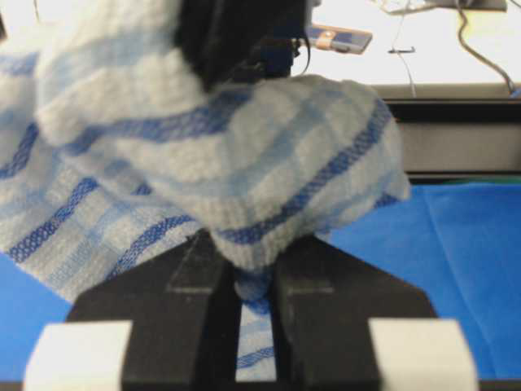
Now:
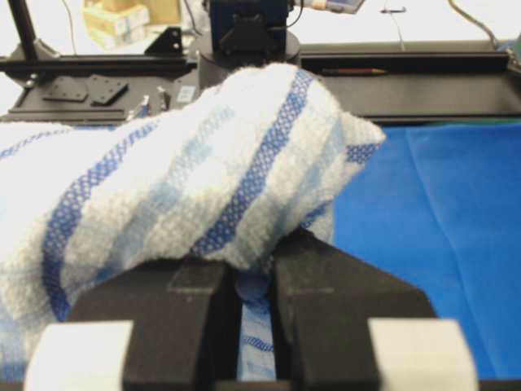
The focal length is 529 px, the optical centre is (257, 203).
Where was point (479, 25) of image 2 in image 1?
[493, 67]
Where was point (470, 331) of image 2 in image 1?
out of view
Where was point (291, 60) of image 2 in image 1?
hidden
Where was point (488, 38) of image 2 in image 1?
[503, 82]
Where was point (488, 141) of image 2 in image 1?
[514, 201]
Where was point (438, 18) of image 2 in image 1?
[449, 59]
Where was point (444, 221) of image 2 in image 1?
[470, 299]
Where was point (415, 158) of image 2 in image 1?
[434, 221]
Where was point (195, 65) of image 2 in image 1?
hidden
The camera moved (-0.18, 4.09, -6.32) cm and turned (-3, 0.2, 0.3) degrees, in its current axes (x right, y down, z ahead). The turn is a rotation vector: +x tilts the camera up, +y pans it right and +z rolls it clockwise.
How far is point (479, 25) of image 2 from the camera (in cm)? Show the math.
In image 1: (493, 67)
Lens distortion: small
Without the rotation = (493, 67) rotated by (3, -0.2, -0.3) degrees = (494, 36)
Parallax in x = 494 - 479 = 15 px
Pixels from centre = 494 - 257 = 237 px
Depth = (focal length * move right - pixels from centre * move ahead) / parallax = (529 * (-0.18) - 237 * (-6.32)) / 15 = (-95.22 - (-1497.84)) / 15 = 1402.62 / 15 = 93.5 cm
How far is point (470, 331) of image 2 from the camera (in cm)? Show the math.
In image 1: out of view, so can't triangulate
Depth ~ 43.0 cm
